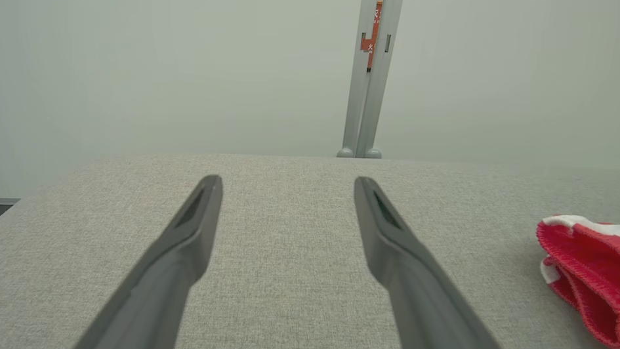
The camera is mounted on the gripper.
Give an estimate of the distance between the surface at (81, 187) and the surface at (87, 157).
around 476mm
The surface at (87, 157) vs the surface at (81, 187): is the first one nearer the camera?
no
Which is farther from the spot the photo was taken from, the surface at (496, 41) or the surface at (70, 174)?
the surface at (496, 41)
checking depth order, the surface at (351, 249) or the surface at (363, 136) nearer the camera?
the surface at (351, 249)
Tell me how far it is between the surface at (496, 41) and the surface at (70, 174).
around 813mm
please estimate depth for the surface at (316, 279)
around 256mm
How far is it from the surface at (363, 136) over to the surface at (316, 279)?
around 567mm
